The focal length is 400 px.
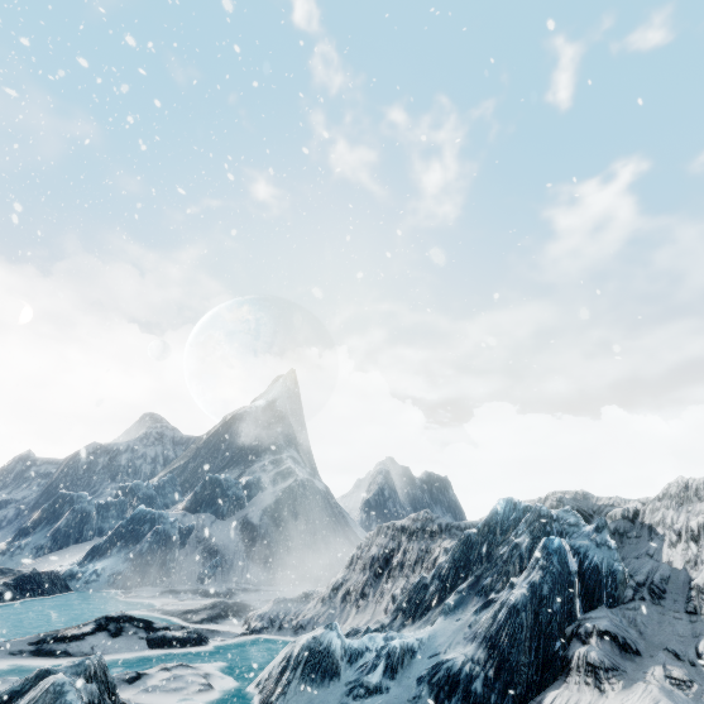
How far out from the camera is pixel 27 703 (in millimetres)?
5720

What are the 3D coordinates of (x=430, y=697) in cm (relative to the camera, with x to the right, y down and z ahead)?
(168, 746, 840)

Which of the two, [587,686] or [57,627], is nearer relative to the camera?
[587,686]

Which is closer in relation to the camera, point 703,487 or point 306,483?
point 703,487

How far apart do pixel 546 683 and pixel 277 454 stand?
1980 inches

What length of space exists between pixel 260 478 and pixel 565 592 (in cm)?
4178

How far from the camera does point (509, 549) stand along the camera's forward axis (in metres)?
12.5

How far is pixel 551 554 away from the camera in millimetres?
10857

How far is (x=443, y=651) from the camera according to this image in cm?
966

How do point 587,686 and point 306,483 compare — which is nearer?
point 587,686

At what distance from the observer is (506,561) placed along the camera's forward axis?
12.2 meters

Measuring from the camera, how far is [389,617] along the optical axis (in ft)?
40.7

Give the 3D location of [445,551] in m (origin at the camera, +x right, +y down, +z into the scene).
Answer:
(3.92, 8.53, 16.66)

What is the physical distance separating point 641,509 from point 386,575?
10246 mm

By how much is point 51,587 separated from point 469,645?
27291mm

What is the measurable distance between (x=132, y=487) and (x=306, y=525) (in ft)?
81.6

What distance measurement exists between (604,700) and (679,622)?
289 cm

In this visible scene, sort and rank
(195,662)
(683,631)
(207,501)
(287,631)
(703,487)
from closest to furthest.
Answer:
1. (683,631)
2. (703,487)
3. (195,662)
4. (287,631)
5. (207,501)

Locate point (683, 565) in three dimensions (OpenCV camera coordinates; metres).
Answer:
(8.34, 5.47, 9.97)

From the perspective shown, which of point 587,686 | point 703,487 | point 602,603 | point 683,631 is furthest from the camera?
point 703,487

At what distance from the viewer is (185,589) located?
2669cm

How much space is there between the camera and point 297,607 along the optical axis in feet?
58.5

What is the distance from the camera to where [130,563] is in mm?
30510
